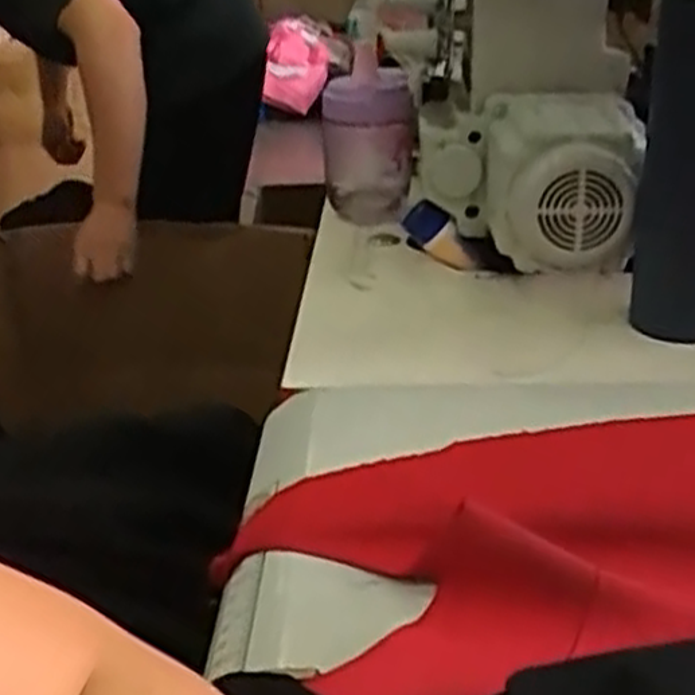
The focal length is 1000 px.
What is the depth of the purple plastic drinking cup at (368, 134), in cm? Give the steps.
Edges: (367, 42), (367, 226)
True size ≈ 16.5 cm
Size in pixels = 226 - 42 = 184 px
Distance from the camera = focal length * true size / size in pixels = 1000 * 16.5 / 184 = 89.7 cm
